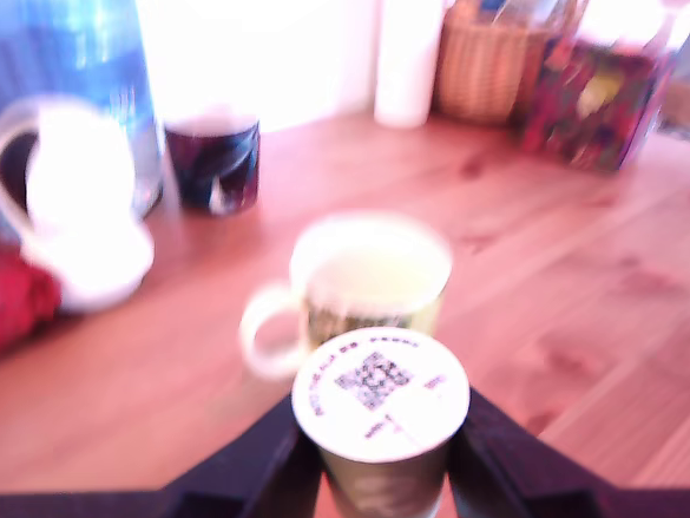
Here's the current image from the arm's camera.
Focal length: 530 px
Of the point at column 195, row 25 and the coffee cup seen at column 374, row 274, the one farther from the camera is the point at column 195, row 25.
Comparing the coffee capsule seen at column 380, row 398 with the point at column 73, row 46, the nearer to the camera is the coffee capsule seen at column 380, row 398.
The point at column 389, row 32 has a depth from the camera of 61.3 centimeters.
The point at column 582, row 195 has a depth from the camera of 52.5 centimeters.
Between the point at column 465, row 118 and the point at column 365, row 294, the one closer to the camera is the point at column 365, row 294.
The point at column 386, row 381 is at a depth of 10.2 centimeters.
The coffee capsule seen at column 380, row 398 lies at a distance from the coffee cup seen at column 374, row 274 of about 21.6 centimeters.
